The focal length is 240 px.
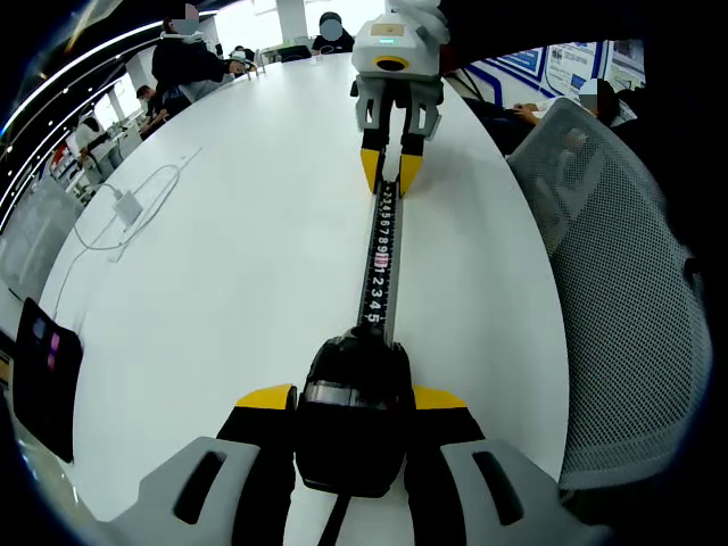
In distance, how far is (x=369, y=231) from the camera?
0.234 metres

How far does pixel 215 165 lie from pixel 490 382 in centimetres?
49.0

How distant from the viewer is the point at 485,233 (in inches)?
8.96

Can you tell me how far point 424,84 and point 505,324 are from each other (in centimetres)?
24.1

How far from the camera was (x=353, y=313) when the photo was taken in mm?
194

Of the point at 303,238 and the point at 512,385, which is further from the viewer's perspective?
the point at 303,238

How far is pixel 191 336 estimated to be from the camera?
185 mm

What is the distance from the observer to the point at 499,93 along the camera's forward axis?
2239 mm

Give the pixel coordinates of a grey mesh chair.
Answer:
[637,308]

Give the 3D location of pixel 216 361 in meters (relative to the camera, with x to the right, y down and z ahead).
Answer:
(-0.123, 0.073, 0.174)

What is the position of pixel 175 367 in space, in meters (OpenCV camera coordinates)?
(-0.174, 0.086, 0.168)

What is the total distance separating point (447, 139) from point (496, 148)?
8.8 centimetres

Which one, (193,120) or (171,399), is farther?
(193,120)

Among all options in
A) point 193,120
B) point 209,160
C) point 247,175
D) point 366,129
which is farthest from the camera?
point 193,120

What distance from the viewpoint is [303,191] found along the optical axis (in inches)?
10.75

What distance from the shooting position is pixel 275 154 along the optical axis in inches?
13.07

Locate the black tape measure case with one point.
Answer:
(354, 398)

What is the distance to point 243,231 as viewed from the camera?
0.246 m

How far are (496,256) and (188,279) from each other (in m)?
0.326
